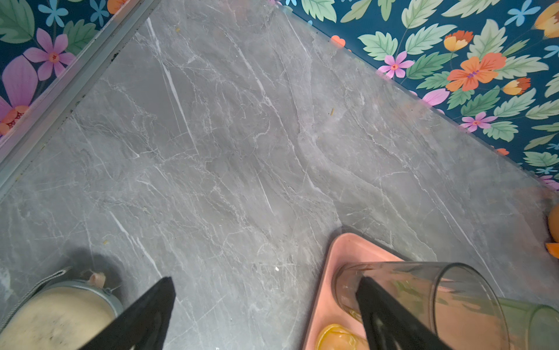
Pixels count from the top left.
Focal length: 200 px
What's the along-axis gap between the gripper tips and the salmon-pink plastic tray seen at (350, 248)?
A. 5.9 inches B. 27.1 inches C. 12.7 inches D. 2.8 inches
A. 5.9 inches
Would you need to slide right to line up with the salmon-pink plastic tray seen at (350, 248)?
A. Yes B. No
A. Yes
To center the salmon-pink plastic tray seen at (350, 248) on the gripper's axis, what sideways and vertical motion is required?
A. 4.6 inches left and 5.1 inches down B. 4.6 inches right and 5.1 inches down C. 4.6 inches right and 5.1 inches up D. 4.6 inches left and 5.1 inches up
B. 4.6 inches right and 5.1 inches down
